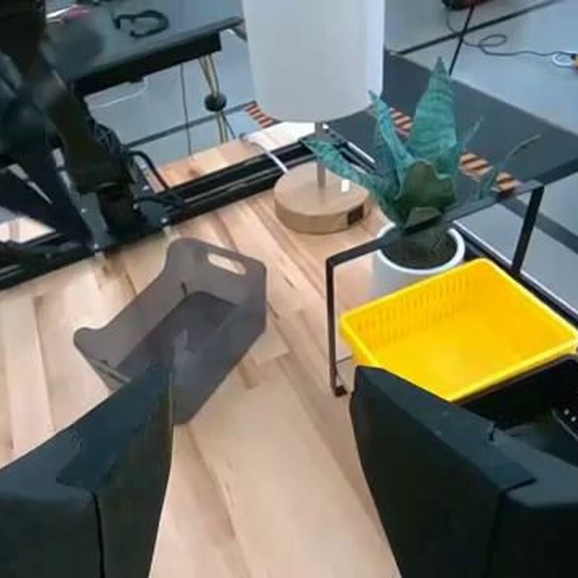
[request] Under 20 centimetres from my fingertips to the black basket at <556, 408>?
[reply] no
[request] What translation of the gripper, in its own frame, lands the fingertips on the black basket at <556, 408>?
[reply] 25.9 centimetres to the right, 17.8 centimetres down, 26.1 centimetres forward
